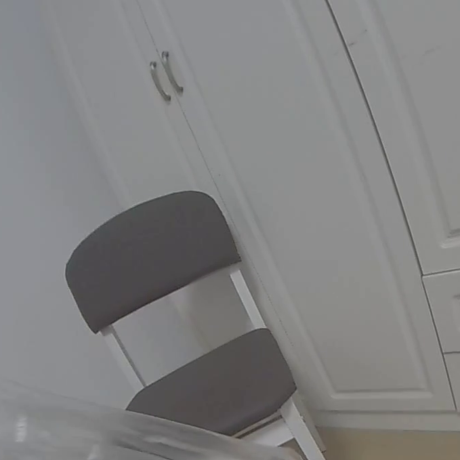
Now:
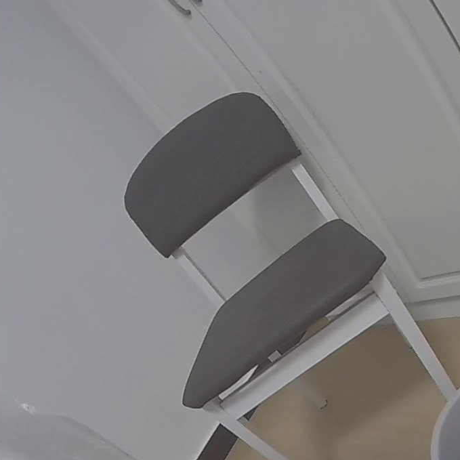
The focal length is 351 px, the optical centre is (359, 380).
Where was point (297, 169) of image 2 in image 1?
[235, 274]
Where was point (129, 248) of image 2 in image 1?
[62, 306]
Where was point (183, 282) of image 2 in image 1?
[107, 360]
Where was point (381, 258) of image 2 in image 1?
[292, 387]
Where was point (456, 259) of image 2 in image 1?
[370, 379]
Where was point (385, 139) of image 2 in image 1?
[320, 263]
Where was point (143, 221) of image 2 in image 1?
[80, 294]
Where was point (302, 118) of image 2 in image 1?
[249, 227]
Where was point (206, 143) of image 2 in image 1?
[155, 232]
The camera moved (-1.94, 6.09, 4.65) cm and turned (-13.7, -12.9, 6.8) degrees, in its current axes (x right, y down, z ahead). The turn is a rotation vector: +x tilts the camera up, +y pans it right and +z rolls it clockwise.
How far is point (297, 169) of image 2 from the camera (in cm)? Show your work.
In image 1: (235, 274)
Lens distortion: too large to triangulate
Depth: about 68.5 cm
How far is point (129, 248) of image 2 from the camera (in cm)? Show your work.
In image 1: (62, 306)
Lens distortion: too large to triangulate
Depth: about 95.0 cm
